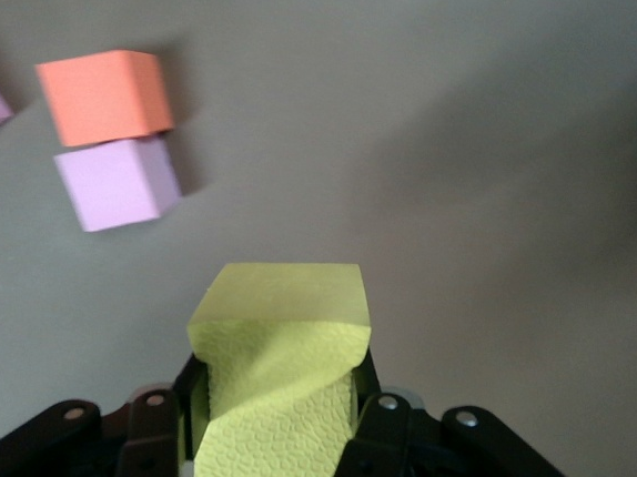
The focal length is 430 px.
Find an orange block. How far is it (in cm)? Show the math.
Pixel: (108, 94)
Opposite edges: (51, 107), (163, 87)
Size in pixels = √((163 − 51)² + (107 − 87)²) = 114 px
Physical size ≈ 8.2 cm
Distance from the camera = focal length × physical size / size in pixels = 430 × 8.2 / 114 = 30.9 cm
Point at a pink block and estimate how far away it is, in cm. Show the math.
Pixel: (120, 182)
Opposite edges: (70, 195), (172, 170)
Size in pixels = √((172 − 70)² + (195 − 170)²) = 105 px
Physical size ≈ 8.0 cm
Distance from the camera = focal length × physical size / size in pixels = 430 × 8.0 / 105 = 32.8 cm
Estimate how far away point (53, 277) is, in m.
0.41
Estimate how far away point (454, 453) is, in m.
0.10
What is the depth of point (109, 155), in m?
0.32
